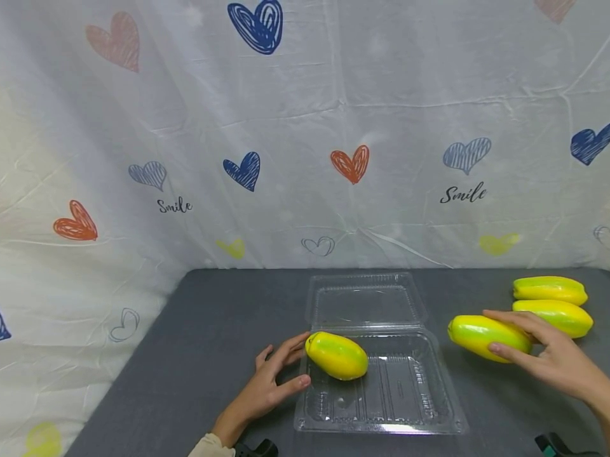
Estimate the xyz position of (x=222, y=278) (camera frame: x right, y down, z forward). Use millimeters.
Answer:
(-212, 144, 784)

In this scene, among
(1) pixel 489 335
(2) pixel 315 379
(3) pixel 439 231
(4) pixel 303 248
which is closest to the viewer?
(1) pixel 489 335

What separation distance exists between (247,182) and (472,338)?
1.577 feet

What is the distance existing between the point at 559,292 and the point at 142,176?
0.839 metres

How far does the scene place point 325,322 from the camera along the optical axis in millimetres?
602

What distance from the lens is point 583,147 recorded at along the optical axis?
496mm

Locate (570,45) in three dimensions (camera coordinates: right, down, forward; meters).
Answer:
(0.368, -0.283, 0.411)

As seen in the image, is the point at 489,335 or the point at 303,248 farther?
the point at 303,248

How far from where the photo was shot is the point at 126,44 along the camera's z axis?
1.450 ft

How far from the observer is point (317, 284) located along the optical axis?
70.8 cm

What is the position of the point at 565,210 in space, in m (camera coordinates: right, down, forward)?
(0.502, -0.040, 0.573)

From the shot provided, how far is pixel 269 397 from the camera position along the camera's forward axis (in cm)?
43.8

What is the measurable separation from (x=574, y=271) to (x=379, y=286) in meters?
0.443

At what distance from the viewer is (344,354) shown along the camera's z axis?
474 mm

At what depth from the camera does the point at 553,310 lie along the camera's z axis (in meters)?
0.515

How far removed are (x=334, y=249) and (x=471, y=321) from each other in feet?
1.114

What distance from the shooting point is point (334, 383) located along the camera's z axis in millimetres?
510

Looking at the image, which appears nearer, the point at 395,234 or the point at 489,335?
the point at 489,335

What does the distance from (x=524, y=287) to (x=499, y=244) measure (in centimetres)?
10.9

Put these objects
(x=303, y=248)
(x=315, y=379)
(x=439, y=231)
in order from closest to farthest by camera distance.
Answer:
(x=315, y=379) → (x=439, y=231) → (x=303, y=248)

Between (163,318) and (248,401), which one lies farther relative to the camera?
(163,318)

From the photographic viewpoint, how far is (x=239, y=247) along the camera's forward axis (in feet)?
2.431

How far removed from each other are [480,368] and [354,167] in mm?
434
